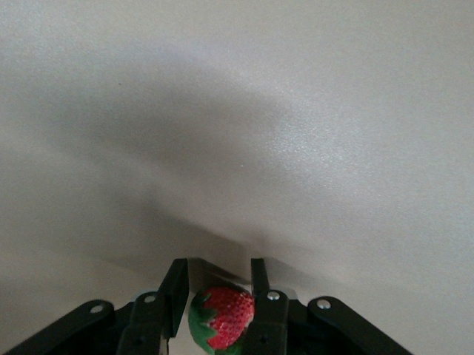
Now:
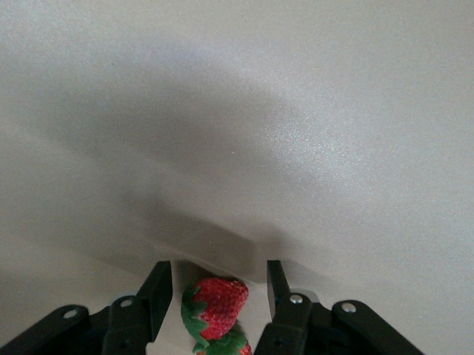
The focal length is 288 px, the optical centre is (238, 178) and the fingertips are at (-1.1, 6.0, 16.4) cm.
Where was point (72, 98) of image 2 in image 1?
[71, 104]
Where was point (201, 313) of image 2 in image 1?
[211, 321]
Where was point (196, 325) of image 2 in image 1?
[204, 332]
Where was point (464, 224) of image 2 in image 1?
[473, 226]
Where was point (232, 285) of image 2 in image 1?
[241, 296]
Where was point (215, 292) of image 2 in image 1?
[225, 301]
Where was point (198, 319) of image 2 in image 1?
[207, 327]
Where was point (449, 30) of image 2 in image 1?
[451, 37]
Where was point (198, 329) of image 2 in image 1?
[205, 337]
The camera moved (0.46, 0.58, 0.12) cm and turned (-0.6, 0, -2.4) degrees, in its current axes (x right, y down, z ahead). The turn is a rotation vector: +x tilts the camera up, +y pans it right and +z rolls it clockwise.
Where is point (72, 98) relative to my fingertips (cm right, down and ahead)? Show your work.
Match in image 1: (71, 104)
Lens distortion: small
With the camera's turn undone = (71, 104) rotated by (0.6, 0, 2.4) degrees = (74, 94)
Disparity in y = 94 - 98 = -4 px, too small to triangulate
Depth by eye ≈ 14.7 cm
Right of the camera = (x - centre x) · depth / focal length = (72 - 238) · 14.7 / 288 = -8.5 cm
Down from the camera = (y - centre y) · depth / focal length = (98 - 178) · 14.7 / 288 = -4.1 cm
Offset = (right, down, depth) - fingertips = (-8.5, -4.1, 14.7) - (-1.1, 6.0, 16.4) = (-7.4, -10.1, -1.7) cm
Would closing now pinch that exact spot? no
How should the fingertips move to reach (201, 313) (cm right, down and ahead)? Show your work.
Match in image 1: (211, 321)
Lens distortion: small, but the point shifts too little to triangulate reliably
Depth by eye ≈ 14.9 cm
Right of the camera = (x - centre x) · depth / focal length = (201 - 238) · 14.9 / 288 = -1.9 cm
Down from the camera = (y - centre y) · depth / focal length = (313 - 178) · 14.9 / 288 = 7.0 cm
Offset = (right, down, depth) - fingertips = (-1.9, 7.0, 14.9) - (-1.1, 6.0, 16.4) = (-0.8, 1.0, -1.5) cm
Would closing now pinch that exact spot? yes
